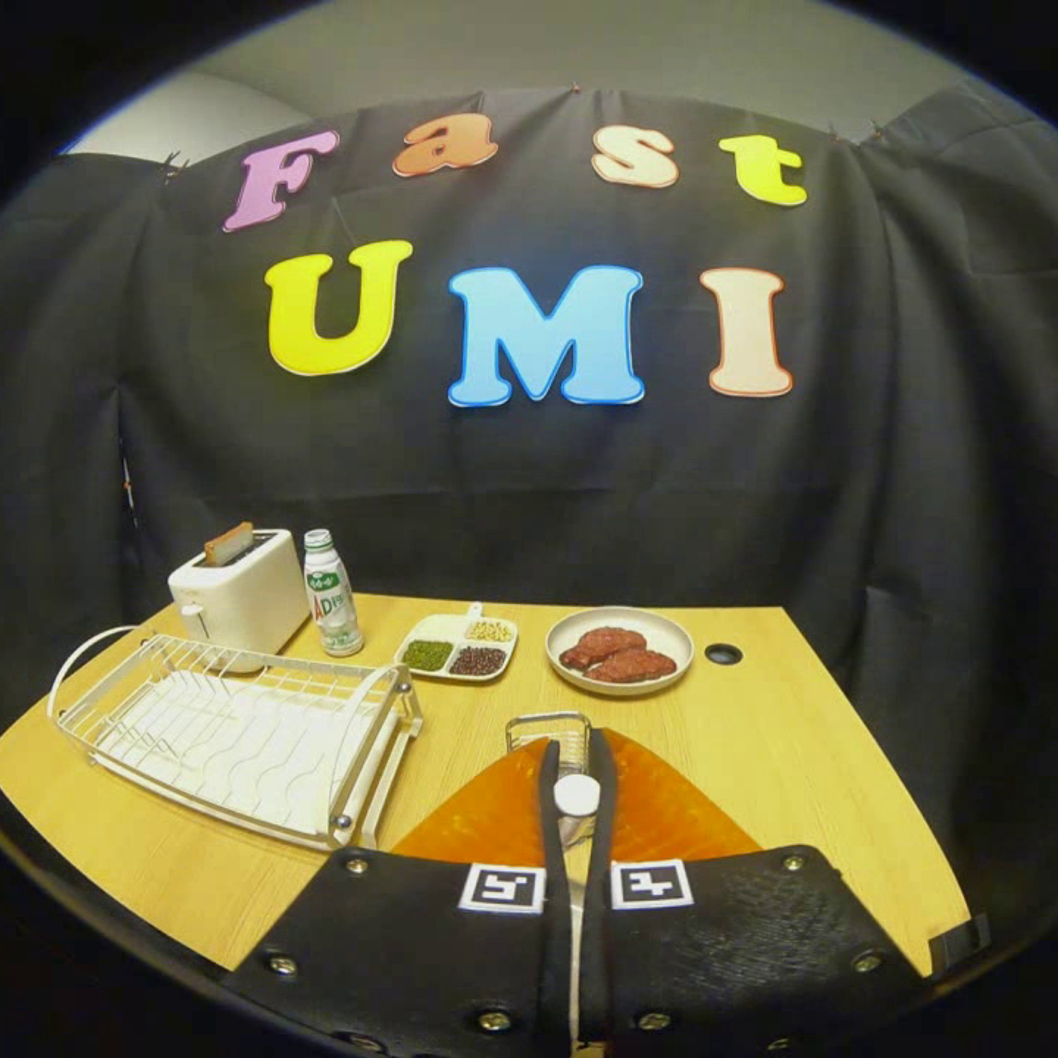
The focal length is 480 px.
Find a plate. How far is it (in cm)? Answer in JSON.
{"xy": [669, 641], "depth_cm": 67.1}
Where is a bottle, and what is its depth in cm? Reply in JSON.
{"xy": [329, 589], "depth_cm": 57.0}
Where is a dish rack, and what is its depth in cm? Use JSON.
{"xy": [265, 747], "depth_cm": 39.4}
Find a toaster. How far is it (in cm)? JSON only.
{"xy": [238, 600], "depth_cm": 49.9}
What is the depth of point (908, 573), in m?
0.794
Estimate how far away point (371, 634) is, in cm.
67.8
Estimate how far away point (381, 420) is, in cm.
80.3
